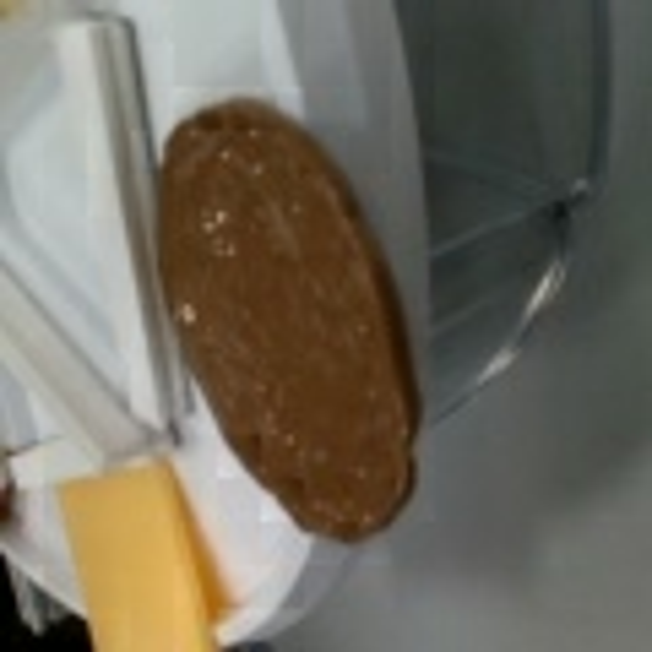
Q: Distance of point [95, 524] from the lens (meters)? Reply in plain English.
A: From where the picture was taken, point [95, 524] is about 0.220 m away.
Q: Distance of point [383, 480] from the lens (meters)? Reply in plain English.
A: From where the picture was taken, point [383, 480] is about 0.116 m away.
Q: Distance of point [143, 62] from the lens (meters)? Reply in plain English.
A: From where the picture was taken, point [143, 62] is about 0.141 m away.
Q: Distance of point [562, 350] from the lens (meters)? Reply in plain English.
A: From where the picture was taken, point [562, 350] is about 0.219 m away.
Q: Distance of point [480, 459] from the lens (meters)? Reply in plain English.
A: From where the picture was taken, point [480, 459] is about 0.253 m away.
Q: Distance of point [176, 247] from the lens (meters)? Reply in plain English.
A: From where the picture was taken, point [176, 247] is about 0.148 m away.
